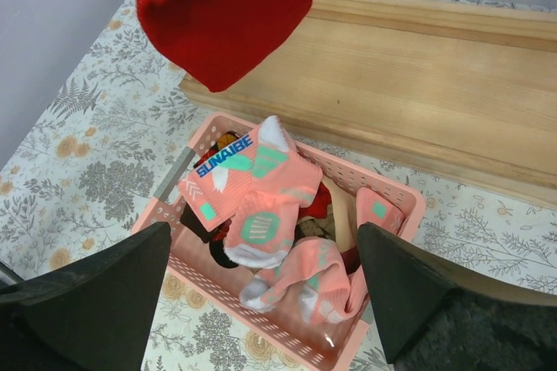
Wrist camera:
Operator: Moving the basket located at (322, 345) toward the red sock located at (215, 36): is that a move to the left or to the right in this view?
Robot: left
Operator: Relative to the photo, should the basket located at (322, 345) be pushed down or up so it arrives at the red sock located at (215, 36)?
Robot: up
Operator: Hey, can you tell whether the pink sock located at (285, 179) is left or right of the gripper in this picture?
Robot: right
Operator: For the basket located at (322, 345) to reach the pink sock located at (285, 179), which vertical direction in the image does it need to move?
Robot: up
Operator: The red sock located at (215, 36) is where the basket located at (322, 345) needs to go. Does it have to move closer to the camera or farther from the camera?
Robot: closer
